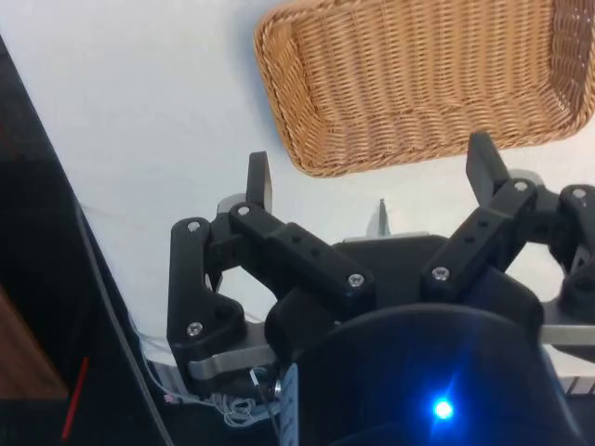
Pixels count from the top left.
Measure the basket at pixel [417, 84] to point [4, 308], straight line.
0.736 m.
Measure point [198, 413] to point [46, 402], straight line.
0.304 m.
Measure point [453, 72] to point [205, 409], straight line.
0.794 m.
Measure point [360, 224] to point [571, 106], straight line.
0.277 m.
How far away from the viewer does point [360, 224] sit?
0.726 m.
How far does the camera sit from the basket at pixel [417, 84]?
0.571 m.
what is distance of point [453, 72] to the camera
0.563 m.
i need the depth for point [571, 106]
0.550 m.
